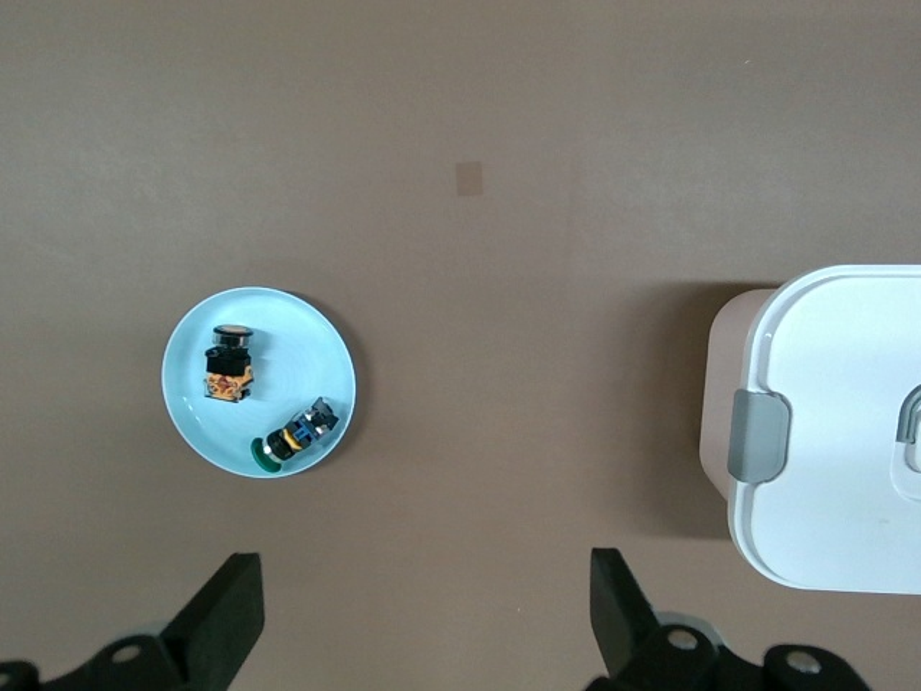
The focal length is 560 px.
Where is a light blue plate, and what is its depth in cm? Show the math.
Pixel: (302, 360)
Edge pixels: (161, 382), (354, 382)
Size in the image = 354 - 161 = 193 px
Actual size ≈ 17.9 cm
Depth = focal length × actual size / size in the image = 560 × 17.9 / 193 = 51.9 cm
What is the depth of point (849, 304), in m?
0.369
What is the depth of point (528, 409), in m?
0.543
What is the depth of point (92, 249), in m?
0.529
